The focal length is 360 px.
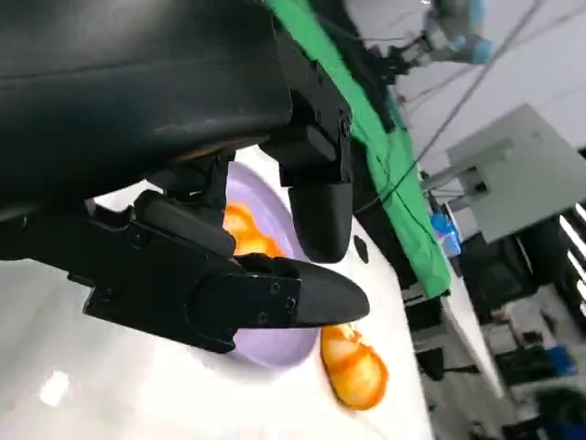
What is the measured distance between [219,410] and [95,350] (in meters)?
0.098

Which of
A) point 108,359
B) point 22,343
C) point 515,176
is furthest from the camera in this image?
point 515,176

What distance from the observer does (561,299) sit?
3.564 meters

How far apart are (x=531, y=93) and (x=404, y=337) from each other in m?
1.521

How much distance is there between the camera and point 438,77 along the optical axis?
5.369 ft

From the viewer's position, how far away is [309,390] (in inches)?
13.67

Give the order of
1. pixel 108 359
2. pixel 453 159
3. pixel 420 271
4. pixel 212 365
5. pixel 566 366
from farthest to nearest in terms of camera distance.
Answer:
pixel 566 366 > pixel 453 159 > pixel 420 271 > pixel 212 365 > pixel 108 359

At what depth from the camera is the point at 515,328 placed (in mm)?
3599

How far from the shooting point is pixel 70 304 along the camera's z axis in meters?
0.193

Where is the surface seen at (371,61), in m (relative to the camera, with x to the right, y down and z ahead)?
(0.214, -0.466, 1.046)

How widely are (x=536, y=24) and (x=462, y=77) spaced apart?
326mm

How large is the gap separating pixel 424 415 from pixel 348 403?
0.292m

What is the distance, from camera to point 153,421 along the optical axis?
206mm

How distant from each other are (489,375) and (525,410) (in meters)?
2.684

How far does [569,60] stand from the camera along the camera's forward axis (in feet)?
5.044

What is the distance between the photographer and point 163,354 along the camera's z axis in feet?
0.752

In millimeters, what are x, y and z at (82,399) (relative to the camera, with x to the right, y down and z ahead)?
(-108, 90, 179)

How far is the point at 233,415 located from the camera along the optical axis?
256 millimetres

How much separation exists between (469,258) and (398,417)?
132.1 centimetres

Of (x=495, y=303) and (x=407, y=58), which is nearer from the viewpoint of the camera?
(x=407, y=58)

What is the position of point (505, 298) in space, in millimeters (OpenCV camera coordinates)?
(990, 367, 1701)

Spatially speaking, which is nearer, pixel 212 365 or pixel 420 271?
pixel 212 365
